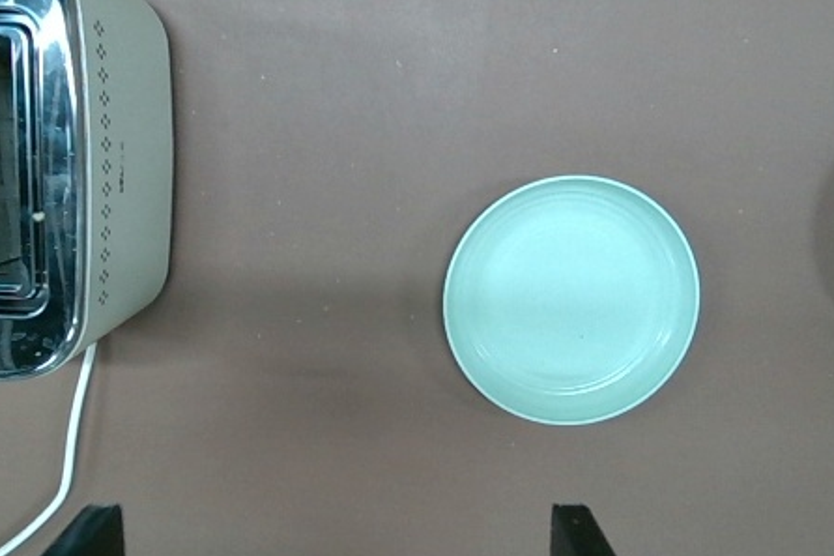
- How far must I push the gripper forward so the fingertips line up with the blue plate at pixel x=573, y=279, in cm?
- 41.4 centimetres
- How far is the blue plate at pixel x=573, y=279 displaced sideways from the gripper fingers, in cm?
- right by 15.9 centimetres
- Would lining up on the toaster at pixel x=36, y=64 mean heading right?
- no
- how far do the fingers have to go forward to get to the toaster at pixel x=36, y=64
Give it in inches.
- 9.1 inches
